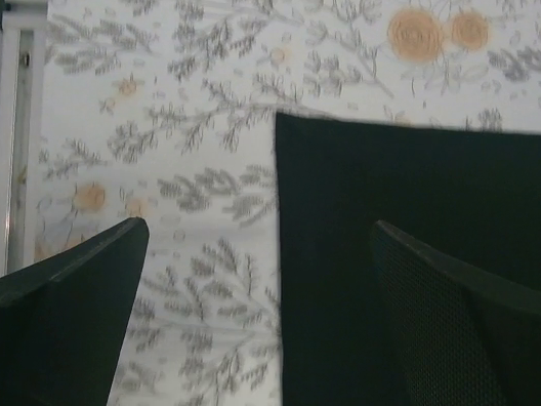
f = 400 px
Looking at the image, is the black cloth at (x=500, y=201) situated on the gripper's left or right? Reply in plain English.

Right, as far as I can tell.

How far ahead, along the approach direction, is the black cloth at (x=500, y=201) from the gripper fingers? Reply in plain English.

Roughly 7.7 cm.

